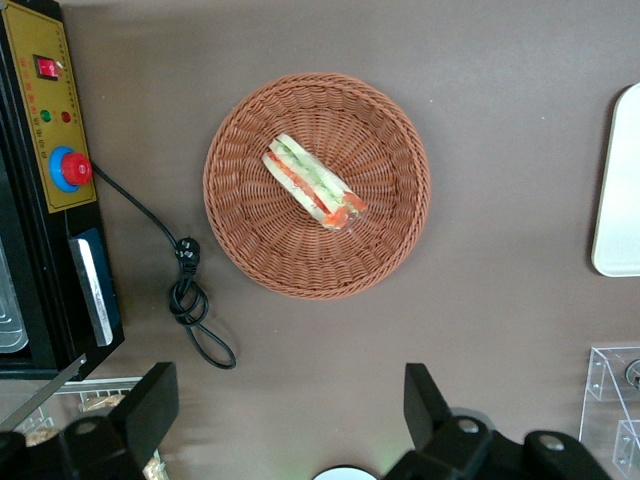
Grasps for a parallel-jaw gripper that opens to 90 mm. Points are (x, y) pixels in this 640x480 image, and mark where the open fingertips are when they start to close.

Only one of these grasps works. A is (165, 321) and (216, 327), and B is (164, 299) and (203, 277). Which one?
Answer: B

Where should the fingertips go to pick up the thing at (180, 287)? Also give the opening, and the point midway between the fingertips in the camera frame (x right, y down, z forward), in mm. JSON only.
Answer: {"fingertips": [[167, 279], [205, 278]], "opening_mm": 60, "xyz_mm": [-209, 52, 596]}

